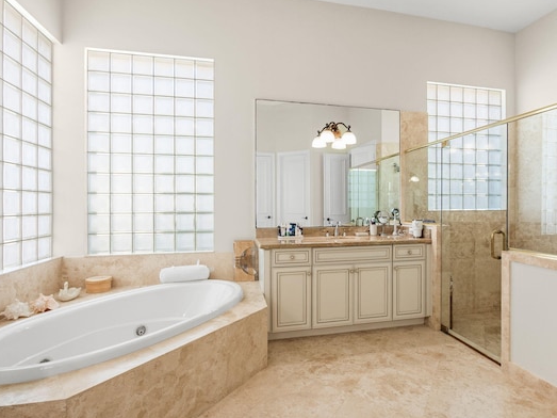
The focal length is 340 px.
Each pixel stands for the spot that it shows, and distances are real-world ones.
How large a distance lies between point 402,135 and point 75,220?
309 cm

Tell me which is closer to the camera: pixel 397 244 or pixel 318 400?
pixel 318 400

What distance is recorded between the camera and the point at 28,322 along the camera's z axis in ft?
6.62

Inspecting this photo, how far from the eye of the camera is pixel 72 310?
7.45 ft

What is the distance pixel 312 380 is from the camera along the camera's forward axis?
7.05 ft

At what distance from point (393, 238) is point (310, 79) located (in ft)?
5.52

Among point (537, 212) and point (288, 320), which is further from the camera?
point (288, 320)

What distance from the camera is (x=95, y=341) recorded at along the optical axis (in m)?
2.33

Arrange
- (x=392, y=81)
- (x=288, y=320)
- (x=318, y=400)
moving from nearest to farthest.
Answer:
(x=318, y=400) < (x=288, y=320) < (x=392, y=81)

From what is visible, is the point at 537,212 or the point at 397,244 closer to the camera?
the point at 537,212

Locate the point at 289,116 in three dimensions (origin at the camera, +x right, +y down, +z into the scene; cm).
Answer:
(11, -85, 316)

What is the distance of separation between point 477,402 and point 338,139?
7.58ft

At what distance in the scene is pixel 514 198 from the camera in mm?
2316

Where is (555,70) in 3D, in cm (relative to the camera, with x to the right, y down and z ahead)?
(274, -136, 321)

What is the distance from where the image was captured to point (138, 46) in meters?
2.98

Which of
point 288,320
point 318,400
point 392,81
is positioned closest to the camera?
point 318,400

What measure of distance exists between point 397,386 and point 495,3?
3.52 metres

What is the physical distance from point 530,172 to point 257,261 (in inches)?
86.9

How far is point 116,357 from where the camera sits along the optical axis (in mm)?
1552

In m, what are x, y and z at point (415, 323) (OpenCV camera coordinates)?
(1.28, 1.07, 3.06)

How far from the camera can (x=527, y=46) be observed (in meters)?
3.50

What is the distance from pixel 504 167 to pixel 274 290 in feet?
6.48

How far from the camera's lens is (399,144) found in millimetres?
3435
